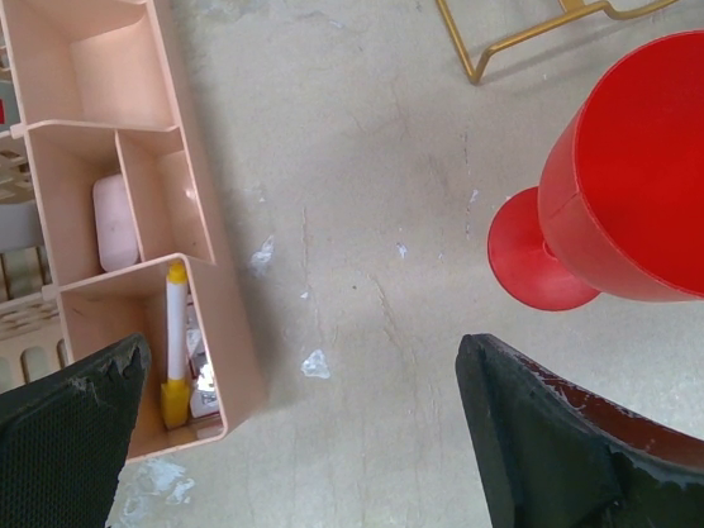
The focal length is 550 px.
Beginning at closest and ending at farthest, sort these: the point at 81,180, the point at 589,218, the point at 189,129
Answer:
the point at 589,218 → the point at 81,180 → the point at 189,129

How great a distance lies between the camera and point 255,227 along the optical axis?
1.091 ft

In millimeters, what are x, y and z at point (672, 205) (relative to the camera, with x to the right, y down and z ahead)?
(137, -25, 233)

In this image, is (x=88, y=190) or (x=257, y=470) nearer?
(x=88, y=190)

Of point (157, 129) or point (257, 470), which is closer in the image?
point (157, 129)

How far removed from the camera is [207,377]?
1.001 feet

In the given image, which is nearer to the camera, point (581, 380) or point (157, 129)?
point (157, 129)

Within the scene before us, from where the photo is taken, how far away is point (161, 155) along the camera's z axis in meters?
0.318

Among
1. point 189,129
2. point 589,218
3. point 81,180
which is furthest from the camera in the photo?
point 189,129

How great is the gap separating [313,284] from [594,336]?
6.53 inches

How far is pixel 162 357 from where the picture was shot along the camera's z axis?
31.7 centimetres

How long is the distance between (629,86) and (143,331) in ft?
0.882

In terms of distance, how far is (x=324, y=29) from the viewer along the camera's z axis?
0.343 meters

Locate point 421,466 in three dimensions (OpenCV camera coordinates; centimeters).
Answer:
(3.9, 11.6, 31.3)

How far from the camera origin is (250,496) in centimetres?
31.6

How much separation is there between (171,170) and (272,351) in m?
0.124

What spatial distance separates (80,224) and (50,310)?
5.0 centimetres

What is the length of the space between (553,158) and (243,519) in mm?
260

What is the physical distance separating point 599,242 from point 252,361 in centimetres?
20.8

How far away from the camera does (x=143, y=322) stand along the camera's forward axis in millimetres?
314

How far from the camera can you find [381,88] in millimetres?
338

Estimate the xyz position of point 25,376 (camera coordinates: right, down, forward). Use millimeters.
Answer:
(-199, 69, 328)

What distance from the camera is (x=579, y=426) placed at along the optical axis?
89 mm
